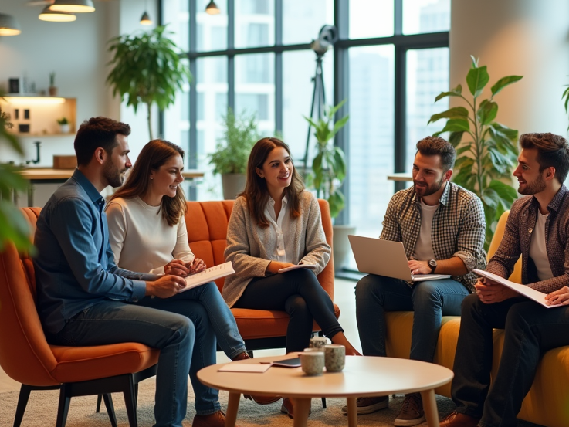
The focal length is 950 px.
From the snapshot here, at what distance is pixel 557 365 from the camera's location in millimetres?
3608

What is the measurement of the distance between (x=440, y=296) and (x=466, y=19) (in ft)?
10.5

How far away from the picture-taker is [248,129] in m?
9.88

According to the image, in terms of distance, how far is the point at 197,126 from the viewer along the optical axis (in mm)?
11818

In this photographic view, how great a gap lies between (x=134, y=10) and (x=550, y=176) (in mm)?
9162

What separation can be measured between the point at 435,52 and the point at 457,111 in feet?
8.53

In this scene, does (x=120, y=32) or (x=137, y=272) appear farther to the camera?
(x=120, y=32)

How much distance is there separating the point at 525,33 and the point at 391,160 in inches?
106

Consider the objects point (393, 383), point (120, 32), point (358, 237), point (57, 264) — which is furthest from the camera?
point (120, 32)

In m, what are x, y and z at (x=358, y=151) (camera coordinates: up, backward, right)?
(0.61, -9.39, 0.73)

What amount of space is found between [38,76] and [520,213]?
932 centimetres

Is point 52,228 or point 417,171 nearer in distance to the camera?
point 52,228

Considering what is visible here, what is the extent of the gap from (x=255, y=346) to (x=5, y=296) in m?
1.23

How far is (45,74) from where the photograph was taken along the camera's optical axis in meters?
12.3

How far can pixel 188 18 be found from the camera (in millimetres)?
11718

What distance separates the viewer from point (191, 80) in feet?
36.9

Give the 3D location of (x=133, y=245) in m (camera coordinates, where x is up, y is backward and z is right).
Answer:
(-0.14, -4.14, -0.65)

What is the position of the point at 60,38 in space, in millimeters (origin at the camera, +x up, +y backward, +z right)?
(2235, -12351, -2864)

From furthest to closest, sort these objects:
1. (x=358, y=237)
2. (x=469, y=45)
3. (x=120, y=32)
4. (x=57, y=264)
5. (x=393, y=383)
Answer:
(x=120, y=32), (x=469, y=45), (x=358, y=237), (x=57, y=264), (x=393, y=383)

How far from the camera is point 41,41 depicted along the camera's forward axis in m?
12.2

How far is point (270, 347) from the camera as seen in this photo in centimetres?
428

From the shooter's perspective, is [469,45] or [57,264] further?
[469,45]

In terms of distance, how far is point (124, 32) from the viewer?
40.1 feet
